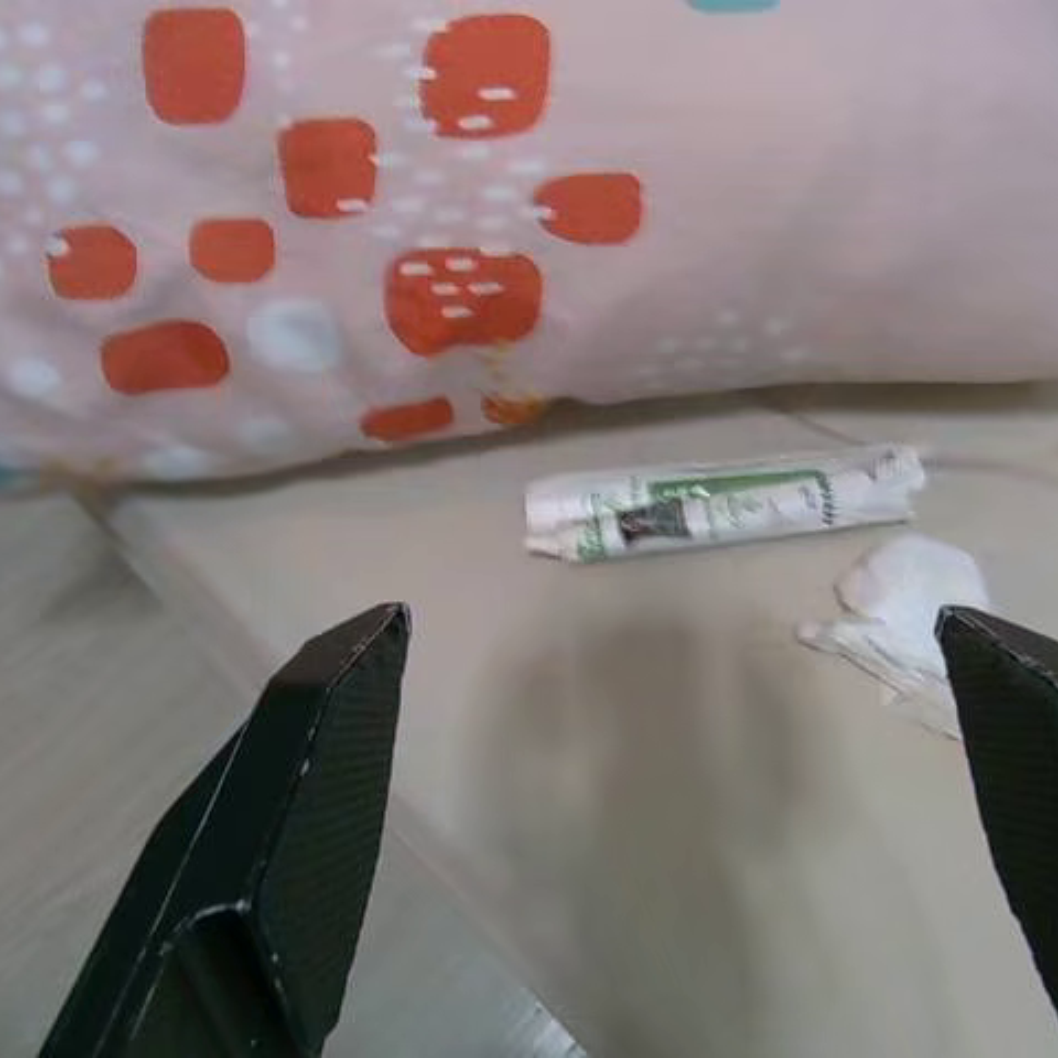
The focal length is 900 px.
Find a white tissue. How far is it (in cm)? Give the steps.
Position in the image: (895, 594)
Opposite edges: (881, 680), (970, 557)
Size in the image = sqrt((970 - 881)**2 + (680 - 557)**2) = 152 px
Real size ~ 5.3 cm
Depth = focal length * real size / size in the image = 900 * 5.3 / 152 = 31.4 cm
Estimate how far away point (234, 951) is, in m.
0.068
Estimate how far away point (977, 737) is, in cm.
10.4
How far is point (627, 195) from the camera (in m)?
0.245
